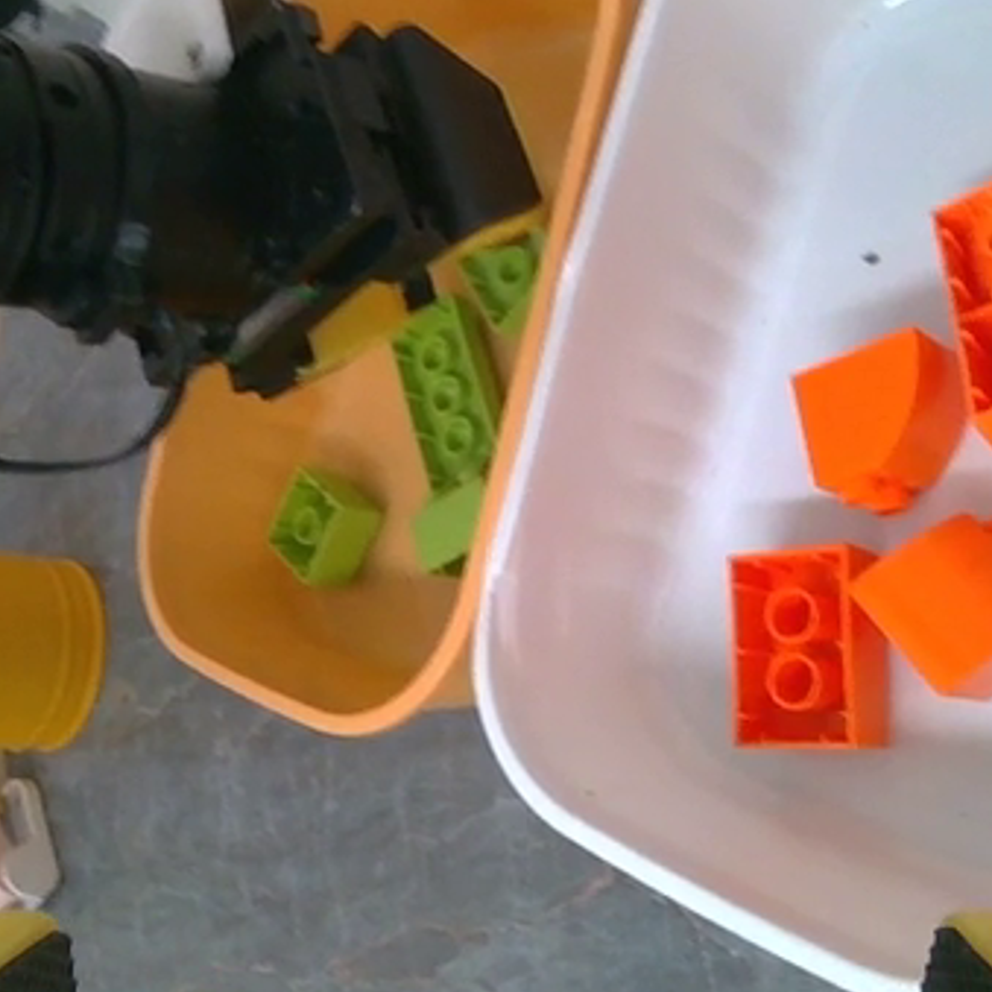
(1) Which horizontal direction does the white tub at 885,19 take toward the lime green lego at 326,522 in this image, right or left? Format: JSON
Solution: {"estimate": "left"}
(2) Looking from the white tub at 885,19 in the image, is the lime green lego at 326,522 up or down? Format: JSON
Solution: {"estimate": "down"}
